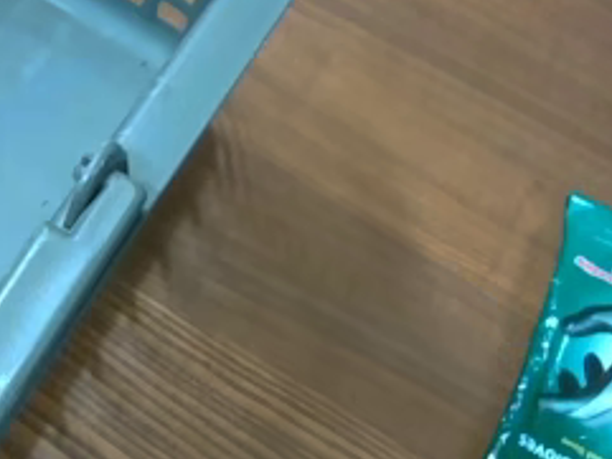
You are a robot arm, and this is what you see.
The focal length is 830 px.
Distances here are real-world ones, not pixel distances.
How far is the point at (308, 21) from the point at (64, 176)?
21.4 centimetres.
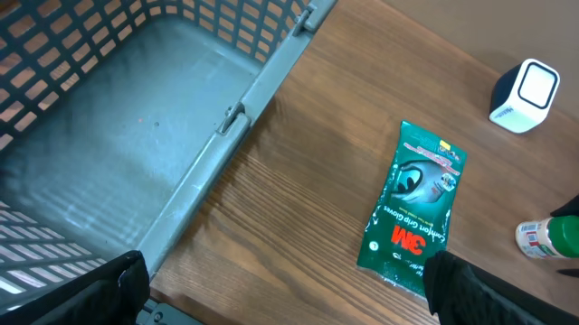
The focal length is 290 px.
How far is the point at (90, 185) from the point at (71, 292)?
38.4 centimetres.
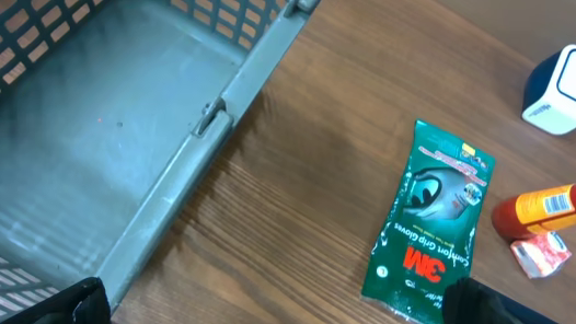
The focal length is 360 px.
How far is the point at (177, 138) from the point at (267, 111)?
13.4 centimetres.
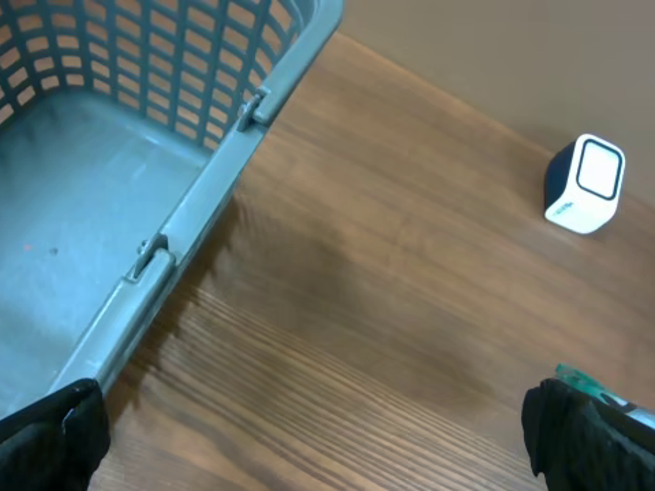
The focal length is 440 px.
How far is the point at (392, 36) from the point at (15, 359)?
65.8 centimetres.
